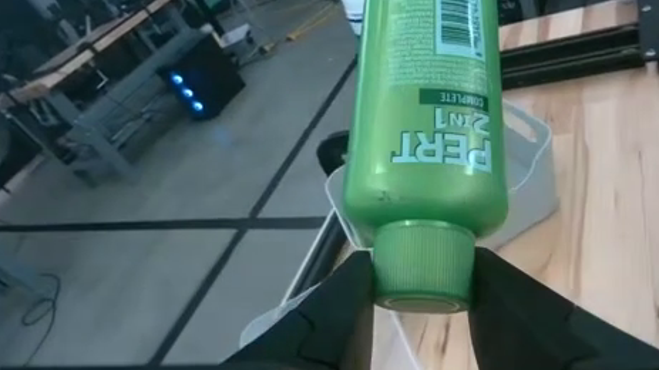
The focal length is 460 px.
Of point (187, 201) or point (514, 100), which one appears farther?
point (187, 201)

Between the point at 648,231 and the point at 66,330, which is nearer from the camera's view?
the point at 648,231

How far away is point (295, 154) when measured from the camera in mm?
2713

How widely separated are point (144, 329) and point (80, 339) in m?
0.429

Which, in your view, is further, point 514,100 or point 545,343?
point 514,100

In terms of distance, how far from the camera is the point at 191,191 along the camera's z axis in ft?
9.778

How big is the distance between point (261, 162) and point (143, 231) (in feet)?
2.672

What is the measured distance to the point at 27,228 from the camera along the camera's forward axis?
3921 mm

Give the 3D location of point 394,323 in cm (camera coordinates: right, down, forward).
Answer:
(5.9, 12.3, 40.5)

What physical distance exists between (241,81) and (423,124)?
409.3cm

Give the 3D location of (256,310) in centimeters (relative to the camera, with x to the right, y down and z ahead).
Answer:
(-27.7, 49.0, 183.3)

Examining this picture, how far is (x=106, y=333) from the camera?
2230 millimetres

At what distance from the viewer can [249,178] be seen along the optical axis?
2.741 m

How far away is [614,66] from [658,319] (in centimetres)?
33.1

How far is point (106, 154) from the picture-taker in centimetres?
340.8

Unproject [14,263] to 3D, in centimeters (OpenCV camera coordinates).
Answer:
(-190.4, 48.2, 300.9)

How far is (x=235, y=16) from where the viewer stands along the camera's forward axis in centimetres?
540.3

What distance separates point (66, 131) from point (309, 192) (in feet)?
7.273

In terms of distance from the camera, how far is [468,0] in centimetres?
11.1

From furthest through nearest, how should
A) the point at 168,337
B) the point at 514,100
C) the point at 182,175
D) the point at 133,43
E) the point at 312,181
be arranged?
the point at 133,43 > the point at 182,175 > the point at 312,181 > the point at 168,337 > the point at 514,100

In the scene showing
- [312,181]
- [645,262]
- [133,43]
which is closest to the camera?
[645,262]

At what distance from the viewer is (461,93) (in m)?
0.100

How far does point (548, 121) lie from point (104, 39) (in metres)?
3.504
